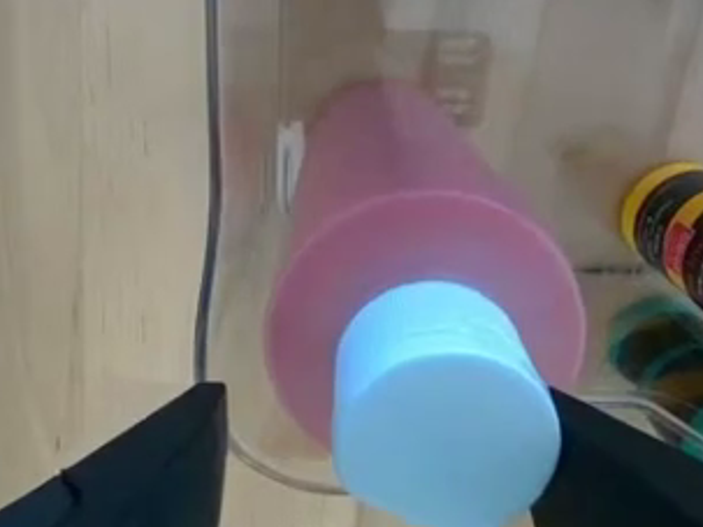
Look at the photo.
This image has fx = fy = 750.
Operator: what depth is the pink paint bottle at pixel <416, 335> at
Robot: Depth: 89 mm.
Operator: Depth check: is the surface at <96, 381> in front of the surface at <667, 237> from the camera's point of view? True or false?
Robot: False
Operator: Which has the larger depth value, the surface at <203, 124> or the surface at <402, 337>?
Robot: The surface at <203, 124> is more distant.
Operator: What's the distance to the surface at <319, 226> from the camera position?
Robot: Close to 113 mm.
